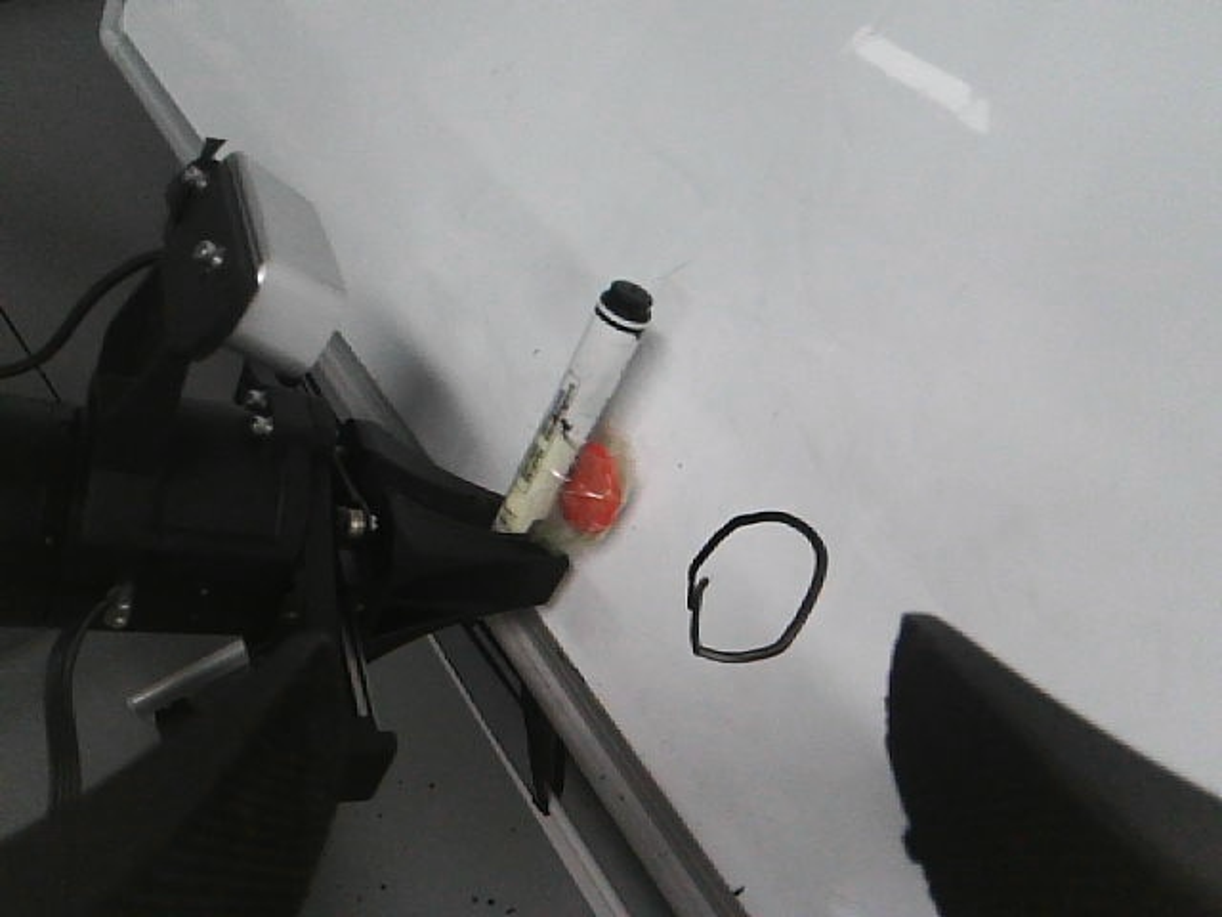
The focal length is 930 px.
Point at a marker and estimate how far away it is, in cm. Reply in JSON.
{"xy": [608, 342], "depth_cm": 25.6}
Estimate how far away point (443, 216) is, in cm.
35.2
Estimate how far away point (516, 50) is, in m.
0.32
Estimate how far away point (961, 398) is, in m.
0.22
